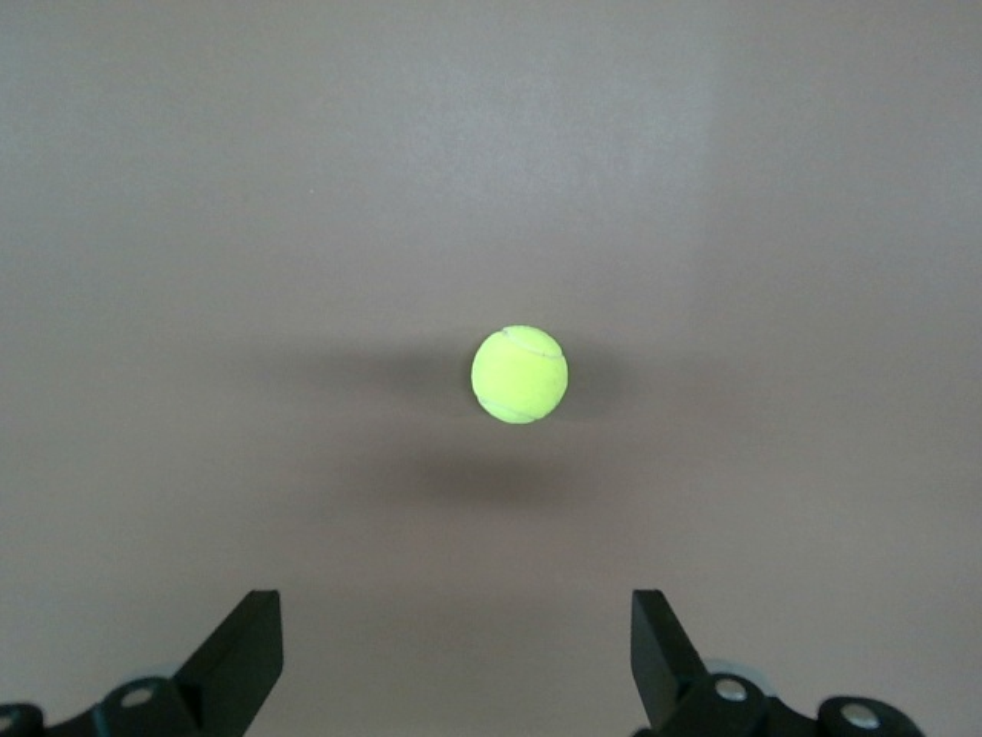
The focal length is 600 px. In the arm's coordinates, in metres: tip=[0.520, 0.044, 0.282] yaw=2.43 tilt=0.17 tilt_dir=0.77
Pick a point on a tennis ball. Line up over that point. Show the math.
Tennis ball: pixel (519, 375)
Where the gripper would land: (484, 376)
Offset right in the picture ≈ 0.023 m
Offset up in the picture ≈ 0.001 m
Picture right, in the arm's axes = (cos(yaw), sin(yaw)) = (cos(2.43), sin(2.43)) = (-0.757, 0.653)
Picture up, in the arm's axes = (-sin(yaw), cos(yaw)) = (-0.653, -0.757)
Move = offset right × picture right + offset up × picture up = 0.023 × (-0.757, 0.653) + 0.001 × (-0.653, -0.757) = (-0.018, 0.014) m
New position = tip + move = (0.520, 0.044) + (-0.018, 0.014) = (0.502, 0.058) m
Length of the move = √((-0.018)² + 0.014²) = 0.023 m
Already lined up (within 0.02 m)? 0.023 ≥ 0.02, so no
